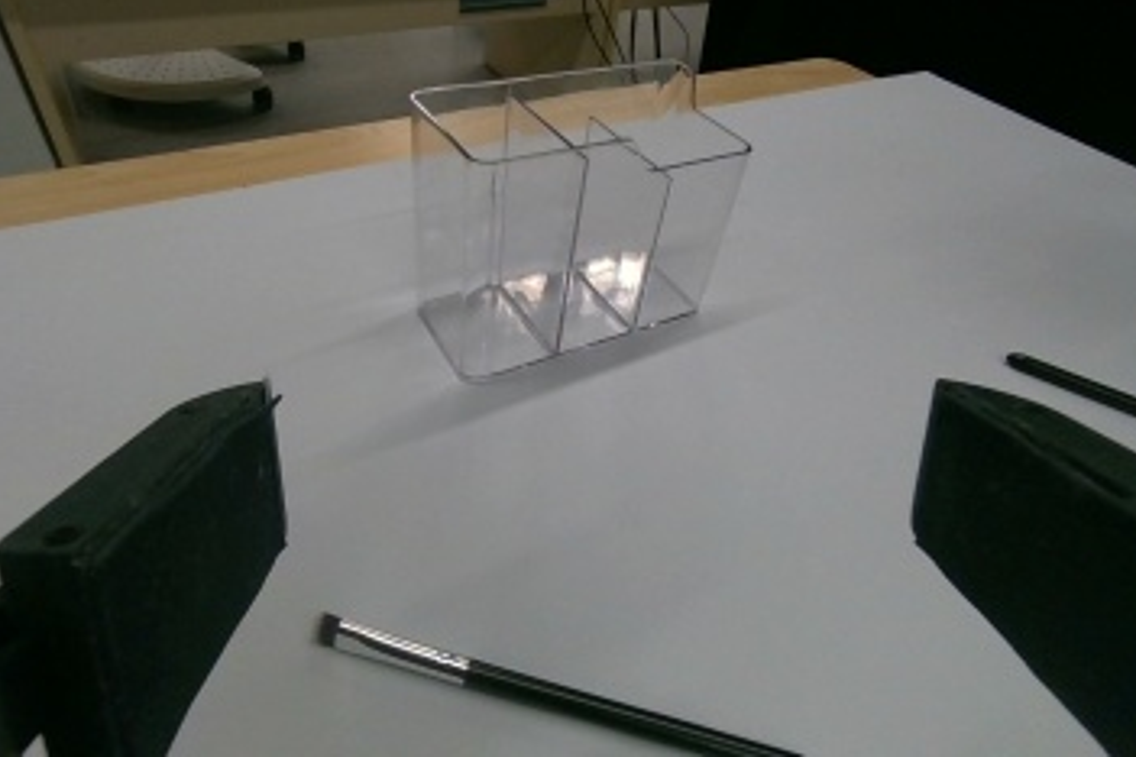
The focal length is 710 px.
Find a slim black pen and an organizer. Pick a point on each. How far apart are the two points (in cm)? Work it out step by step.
Slim black pen: at (351, 635), depth: about 21.0 cm
Organizer: at (577, 173), depth: about 24.7 cm
Gap across the image: about 16.5 cm
Depth gap = 24.7 - 21.0 = 3.7 cm
Total distance = sqrt(gap across the image^2 + depth gap^2) = sqrt(16.5^2 + 3.7^2) = 16.9 cm
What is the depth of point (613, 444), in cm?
27.7
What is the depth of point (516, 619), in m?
0.22
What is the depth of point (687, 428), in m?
0.29
